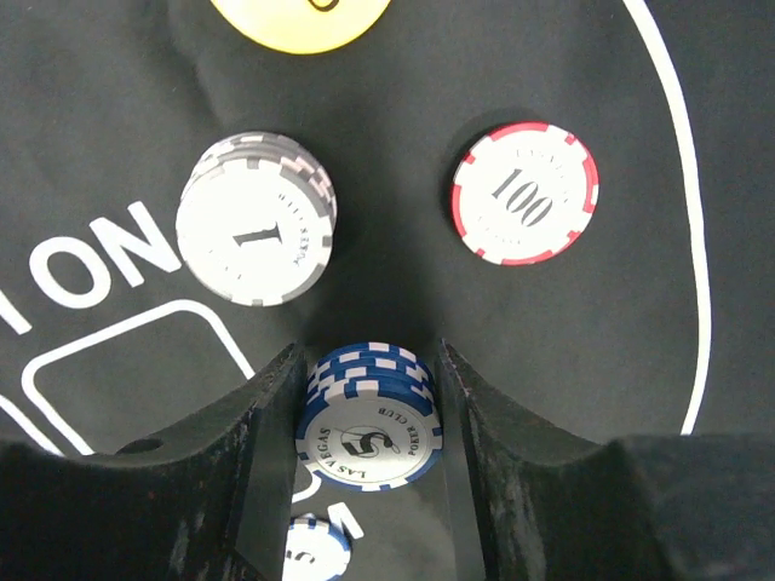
Query: Grasp planning: width of the white striped poker chip near (526, 182)? Tell me briefly.
Result: That'd be about 1.6 inches.
Query: How far does the camera sit from the white striped poker chip near (526, 182)? Tell me briefly.
Result: Close to 5.1 inches.
Query: how far away is the white striped poker chip near (526, 182) from the yellow button near (297, 27)
Tell me briefly.
Result: Around 2.8 inches.
Query: depth of the yellow button
Tell me briefly.
Result: The yellow button sits about 4.5 inches away.
